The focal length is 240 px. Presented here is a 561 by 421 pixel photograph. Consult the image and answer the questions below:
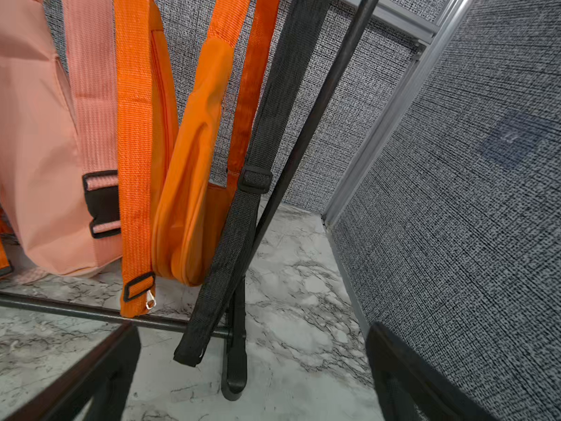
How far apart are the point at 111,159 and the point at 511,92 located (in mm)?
567

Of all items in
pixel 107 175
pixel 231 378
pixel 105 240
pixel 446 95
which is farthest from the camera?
pixel 446 95

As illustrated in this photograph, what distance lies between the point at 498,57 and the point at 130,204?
23.42 inches

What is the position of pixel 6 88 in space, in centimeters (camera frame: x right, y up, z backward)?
(-30.0, 12.4, -22.3)

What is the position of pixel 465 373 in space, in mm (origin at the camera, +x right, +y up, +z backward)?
(257, -214, -369)

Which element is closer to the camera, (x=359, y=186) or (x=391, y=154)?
(x=391, y=154)

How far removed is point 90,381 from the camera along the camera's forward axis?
6.2 cm

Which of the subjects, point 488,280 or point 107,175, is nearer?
point 107,175

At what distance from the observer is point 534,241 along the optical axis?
1.109ft

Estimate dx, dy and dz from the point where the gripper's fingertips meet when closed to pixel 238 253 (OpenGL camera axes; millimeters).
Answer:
(-33, 9, -136)

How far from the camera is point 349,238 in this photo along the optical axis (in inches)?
27.11

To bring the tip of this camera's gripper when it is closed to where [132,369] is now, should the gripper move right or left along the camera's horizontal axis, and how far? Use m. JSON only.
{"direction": "left", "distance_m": 0.046}

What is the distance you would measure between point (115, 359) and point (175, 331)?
0.948ft

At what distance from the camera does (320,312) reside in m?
0.457

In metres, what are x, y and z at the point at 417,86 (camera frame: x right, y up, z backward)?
(0.307, 0.263, -0.566)

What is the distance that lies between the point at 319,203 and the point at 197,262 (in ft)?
1.797

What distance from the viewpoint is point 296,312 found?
43.4 cm

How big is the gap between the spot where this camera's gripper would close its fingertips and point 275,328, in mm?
324

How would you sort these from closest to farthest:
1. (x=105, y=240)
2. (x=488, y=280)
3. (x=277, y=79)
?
1. (x=277, y=79)
2. (x=105, y=240)
3. (x=488, y=280)

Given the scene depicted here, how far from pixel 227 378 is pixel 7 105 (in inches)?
15.17

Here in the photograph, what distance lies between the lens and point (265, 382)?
12.76 inches

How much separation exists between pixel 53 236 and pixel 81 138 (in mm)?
154

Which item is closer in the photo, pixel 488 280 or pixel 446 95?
pixel 488 280

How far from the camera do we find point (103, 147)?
0.209 meters

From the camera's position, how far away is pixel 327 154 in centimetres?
67.7

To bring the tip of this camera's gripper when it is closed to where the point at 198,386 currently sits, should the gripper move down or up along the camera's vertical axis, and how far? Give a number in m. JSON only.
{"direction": "down", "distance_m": 0.154}

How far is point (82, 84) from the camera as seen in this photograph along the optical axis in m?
0.183
